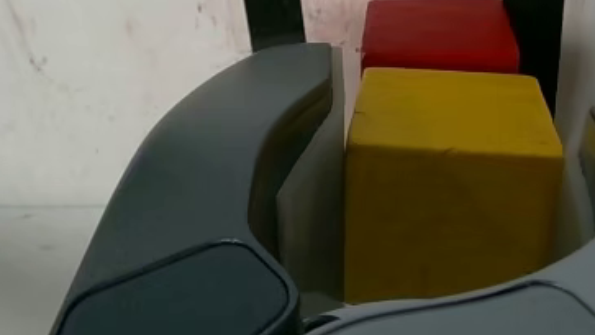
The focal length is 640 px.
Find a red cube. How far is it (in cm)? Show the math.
Pixel: (441, 36)
Edge pixels: (365, 30), (514, 35)
Size in the image = √((514 - 365)² + (35 - 30)²) = 149 px
Real size ≈ 3.9 cm
Depth = focal length × real size / size in the image = 640 × 3.9 / 149 = 16.8 cm
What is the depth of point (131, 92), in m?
0.222
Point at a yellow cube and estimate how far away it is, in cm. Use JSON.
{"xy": [451, 181], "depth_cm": 11.3}
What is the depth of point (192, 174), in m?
0.086
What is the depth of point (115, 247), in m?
0.077
